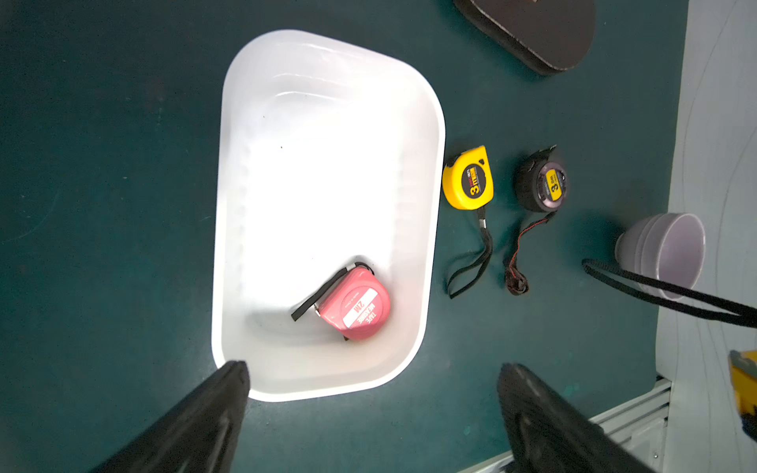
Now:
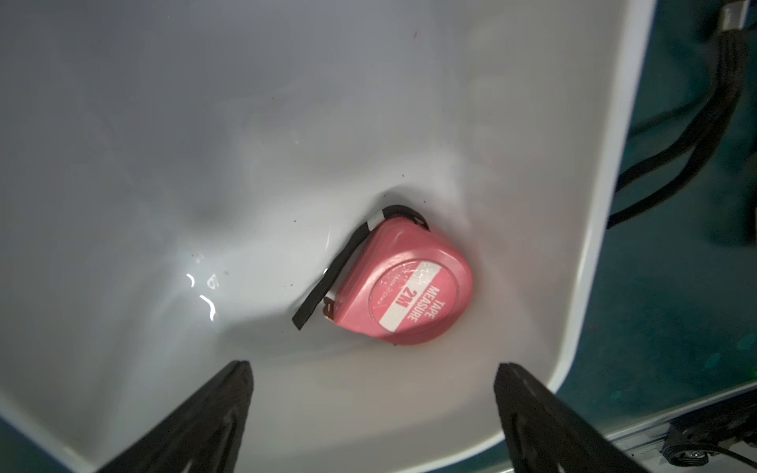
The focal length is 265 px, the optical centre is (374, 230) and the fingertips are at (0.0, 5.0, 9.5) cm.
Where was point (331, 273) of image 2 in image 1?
[321, 291]
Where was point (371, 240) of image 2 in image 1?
[347, 275]
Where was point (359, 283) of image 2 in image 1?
[338, 294]
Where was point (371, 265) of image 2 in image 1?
[346, 286]
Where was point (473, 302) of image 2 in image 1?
[389, 317]
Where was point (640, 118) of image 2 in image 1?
[460, 252]
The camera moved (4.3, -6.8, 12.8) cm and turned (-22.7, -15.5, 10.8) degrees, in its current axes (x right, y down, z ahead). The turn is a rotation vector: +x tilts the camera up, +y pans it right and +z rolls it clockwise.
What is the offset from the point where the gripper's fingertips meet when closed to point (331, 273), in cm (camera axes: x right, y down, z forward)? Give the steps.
In image 1: (321, 291)
Lens distortion: small
Corrected for the turn = (321, 291) rotated by (22.7, 15.5, -10.8) degrees = (396, 186)
Disparity in y = 186 - 273 = -87 px
Pixels from centre = 186 - 230 = -44 px
Depth = (focal length × move down - pixels from centre × move ahead) / disparity = (265 × (-6.8) - (-44) × 12.8) / (-87) = (-1802 - (-563.2)) / (-87) = -1238.8 / (-87) = 14.2 cm
Right of the camera = (x - centre x) × depth / focal length = (331 - 374) × 14.2 / 265 = -2.3 cm
Down from the camera = (y - centre y) × depth / focal length = (273 - 230) × 14.2 / 265 = 2.3 cm
From the fingertips = (right, down, depth) - fingertips = (-2.3, 2.3, 14.2) - (0.0, 5.0, 9.5) = (-2.3, -2.7, 4.7) cm
Would the fingertips close on that exact spot? no
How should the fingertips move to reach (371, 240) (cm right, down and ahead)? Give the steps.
In image 1: (347, 275)
Lens distortion: small, but non-square pixels can throw off triangulation
Depth ≈ 12.2 cm
Right of the camera = (x - centre x) × depth / focal length = (371 - 374) × 12.2 / 265 = -0.1 cm
Down from the camera = (y - centre y) × depth / focal length = (240 - 230) × 12.2 / 265 = 0.5 cm
From the fingertips = (right, down, depth) - fingertips = (-0.1, 0.5, 12.2) - (0.0, 5.0, 9.5) = (-0.1, -4.5, 2.7) cm
Would the fingertips close on that exact spot? no
